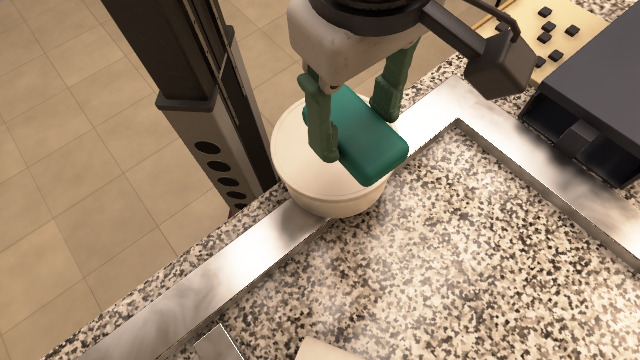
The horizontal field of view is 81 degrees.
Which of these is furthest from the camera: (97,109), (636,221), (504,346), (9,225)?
(97,109)

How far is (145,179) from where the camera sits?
63.24 inches

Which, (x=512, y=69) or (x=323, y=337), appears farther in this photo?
(x=323, y=337)

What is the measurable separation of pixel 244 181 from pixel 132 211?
2.843 feet

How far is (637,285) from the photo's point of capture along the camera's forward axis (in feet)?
1.451

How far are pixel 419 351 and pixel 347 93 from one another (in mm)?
299

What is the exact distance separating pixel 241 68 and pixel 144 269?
98.4 centimetres

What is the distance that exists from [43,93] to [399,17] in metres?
2.225

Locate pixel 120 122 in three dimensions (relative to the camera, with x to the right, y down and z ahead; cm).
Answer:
(-93.8, -27.0, 175.3)

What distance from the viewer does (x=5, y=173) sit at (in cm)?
165.9

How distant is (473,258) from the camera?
46.7cm

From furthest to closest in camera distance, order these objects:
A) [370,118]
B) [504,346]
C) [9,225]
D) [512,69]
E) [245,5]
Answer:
1. [245,5]
2. [9,225]
3. [504,346]
4. [370,118]
5. [512,69]

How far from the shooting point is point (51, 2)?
2.177 m

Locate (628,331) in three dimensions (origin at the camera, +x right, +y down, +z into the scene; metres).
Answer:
(0.348, 0.171, 0.421)

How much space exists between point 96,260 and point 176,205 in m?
0.358

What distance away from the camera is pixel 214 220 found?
1503 mm

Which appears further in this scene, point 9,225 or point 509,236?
point 9,225

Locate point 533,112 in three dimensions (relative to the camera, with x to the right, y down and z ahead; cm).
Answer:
(31.8, -10.0, 55.5)

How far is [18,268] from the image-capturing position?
1.457 meters

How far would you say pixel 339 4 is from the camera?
186mm

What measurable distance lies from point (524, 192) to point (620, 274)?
140 mm

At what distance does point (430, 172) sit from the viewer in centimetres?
52.4
